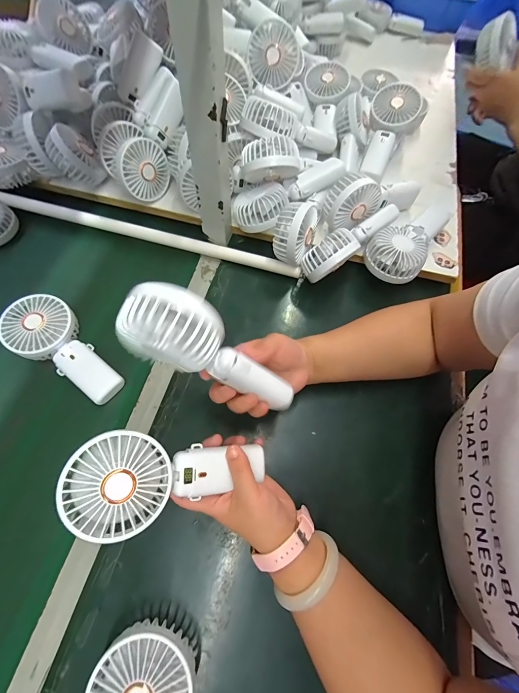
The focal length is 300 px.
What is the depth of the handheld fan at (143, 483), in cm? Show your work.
Endpoints: (66, 528), (259, 444)
Actual size ≈ 20.3 cm
Size in the image = √((259 - 66)² + (528 - 444)²) = 210 px
Distance = focal length × actual size / size in the image = 300 × 20.3 / 210 = 29.0 cm
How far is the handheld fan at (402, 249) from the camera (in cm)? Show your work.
Endpoints: (433, 205), (389, 283)
Actual size ≈ 14.1 cm
Size in the image = √((433 - 389)² + (283 - 205)²) = 90 px
Distance = focal length × actual size / size in the image = 300 × 14.1 / 90 = 47.0 cm
